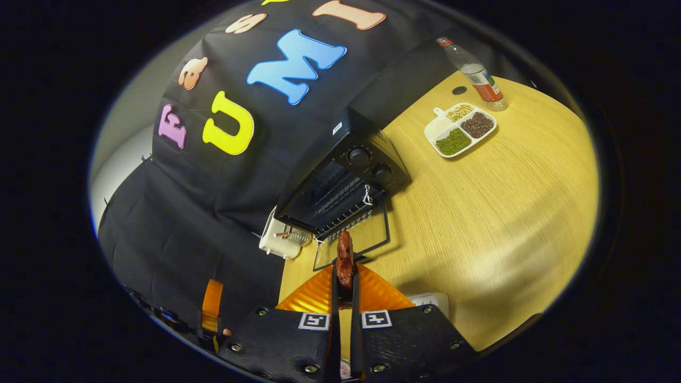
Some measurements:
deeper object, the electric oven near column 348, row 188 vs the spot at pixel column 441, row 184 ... The electric oven near column 348, row 188.
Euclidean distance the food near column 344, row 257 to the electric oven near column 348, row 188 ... 16.0 inches.
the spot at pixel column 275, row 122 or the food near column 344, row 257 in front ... The food near column 344, row 257.
